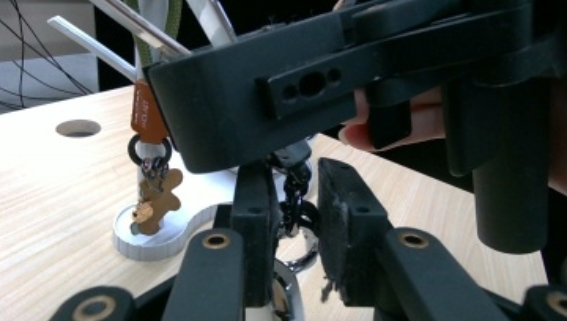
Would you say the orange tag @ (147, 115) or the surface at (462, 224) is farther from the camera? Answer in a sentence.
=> Measured from the camera, the farther of the orange tag @ (147, 115) and the surface at (462, 224) is the surface at (462, 224).
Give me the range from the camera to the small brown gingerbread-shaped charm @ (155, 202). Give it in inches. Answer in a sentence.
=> From where the picture was taken, the small brown gingerbread-shaped charm @ (155, 202) is about 9.6 in away.
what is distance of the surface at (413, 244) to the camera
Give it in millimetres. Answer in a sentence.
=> The surface at (413, 244) sits 87 mm from the camera.
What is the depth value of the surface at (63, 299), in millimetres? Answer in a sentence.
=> Seen from the camera, the surface at (63, 299) lies at a depth of 215 mm.
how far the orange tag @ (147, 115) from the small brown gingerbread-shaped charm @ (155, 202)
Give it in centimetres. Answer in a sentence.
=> Between the orange tag @ (147, 115) and the small brown gingerbread-shaped charm @ (155, 202), the distance is 6.7 cm.
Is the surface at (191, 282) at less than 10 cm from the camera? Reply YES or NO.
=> YES.
